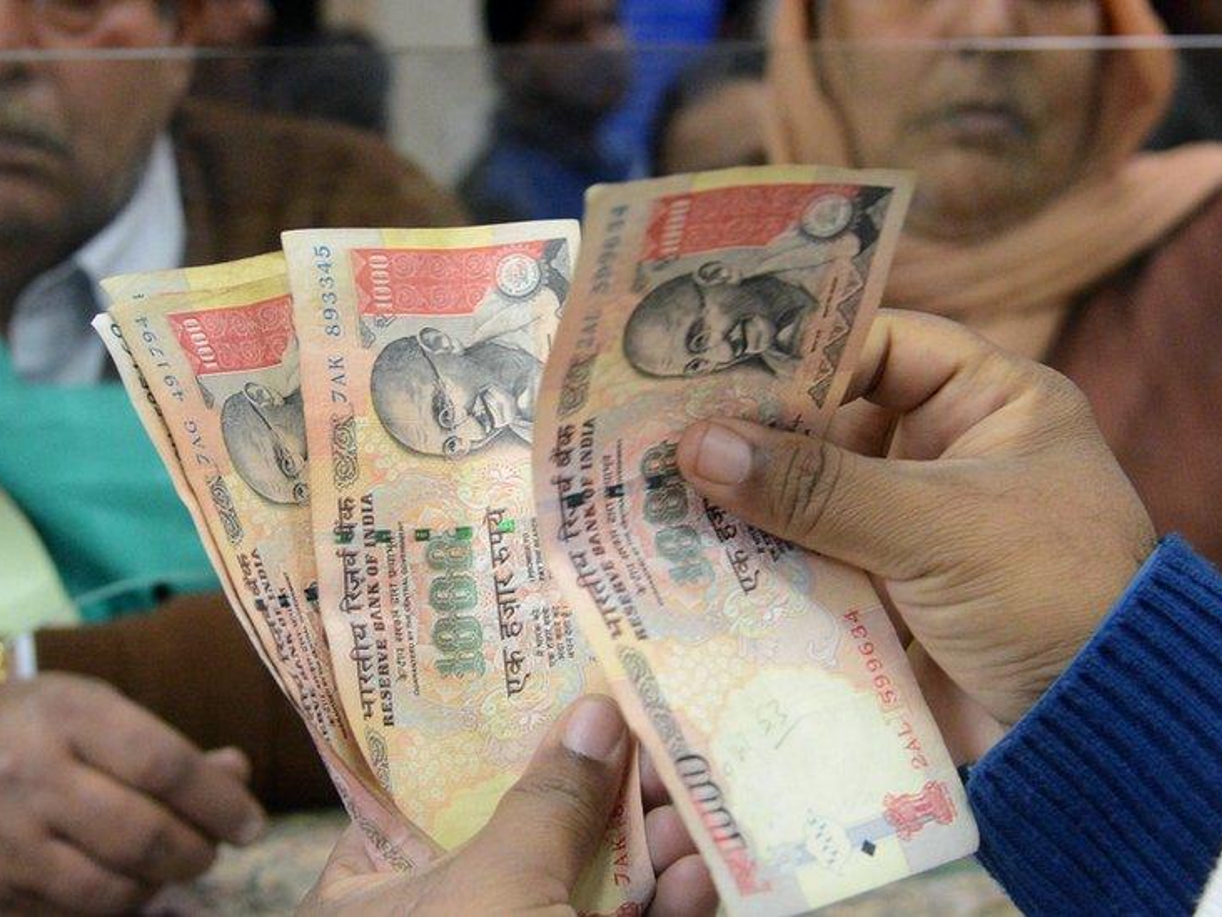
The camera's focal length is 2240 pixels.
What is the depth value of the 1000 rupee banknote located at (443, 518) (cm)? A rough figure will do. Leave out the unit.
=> 53
